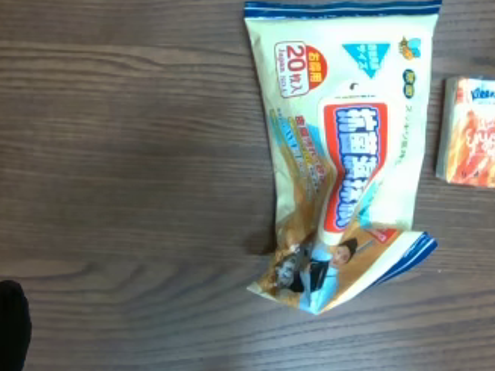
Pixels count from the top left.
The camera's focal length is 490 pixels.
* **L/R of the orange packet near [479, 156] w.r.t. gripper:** right
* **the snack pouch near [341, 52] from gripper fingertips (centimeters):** 25
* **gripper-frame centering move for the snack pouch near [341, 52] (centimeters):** right by 4, down by 2
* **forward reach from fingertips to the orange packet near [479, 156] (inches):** 9
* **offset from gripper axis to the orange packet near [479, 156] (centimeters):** right by 14, down by 9
